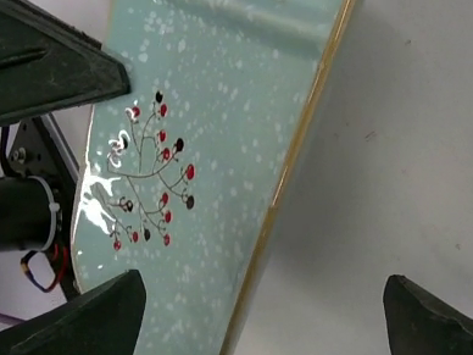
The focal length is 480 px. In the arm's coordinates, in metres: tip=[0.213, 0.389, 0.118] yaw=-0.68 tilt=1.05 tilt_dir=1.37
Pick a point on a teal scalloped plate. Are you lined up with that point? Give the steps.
Teal scalloped plate: at (229, 20)
Going straight down, the gripper lands at: (399, 266)
Gap right in the picture ≈ -0.022 m
Gap up in the picture ≈ 0.091 m
Picture right, in the arm's axes = (cos(yaw), sin(yaw)) = (cos(-0.68), sin(-0.68)) = (0.778, -0.629)
Picture up, in the arm's axes = (-sin(yaw), cos(yaw)) = (0.629, 0.778)
Move = gap right · picture right + gap up · picture up = -0.022 · (0.778, -0.629) + 0.091 · (0.629, 0.778) = (0.040, 0.085) m
Target = tip + move = (0.213, 0.389) + (0.040, 0.085) = (0.253, 0.474) m
Length of the move = √(0.040² + 0.085²) = 0.094 m
Lined up (within 0.02 m)? 0.094 ≥ 0.02, so no
